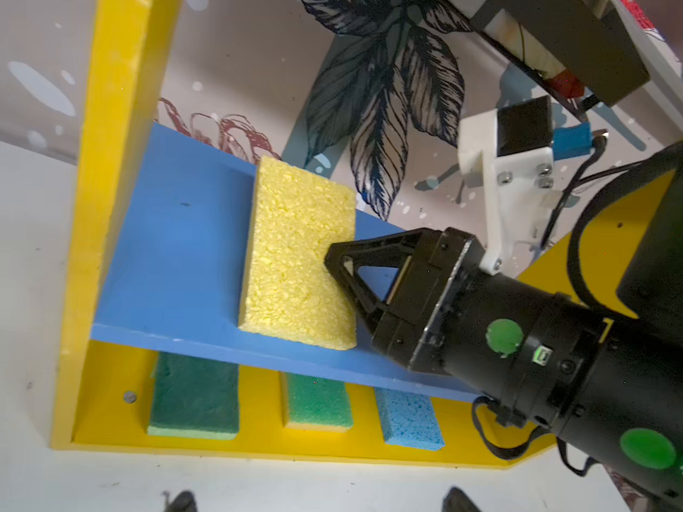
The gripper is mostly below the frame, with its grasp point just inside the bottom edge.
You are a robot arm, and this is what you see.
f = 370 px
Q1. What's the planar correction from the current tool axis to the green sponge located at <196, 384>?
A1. Left: 10.1 cm and down: 10.9 cm.

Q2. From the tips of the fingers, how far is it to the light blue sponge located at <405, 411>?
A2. 34.1 cm.

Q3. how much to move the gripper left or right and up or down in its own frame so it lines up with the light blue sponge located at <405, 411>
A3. Right: 9.9 cm and down: 20.7 cm.

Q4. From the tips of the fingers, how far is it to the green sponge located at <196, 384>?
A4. 23.2 cm.

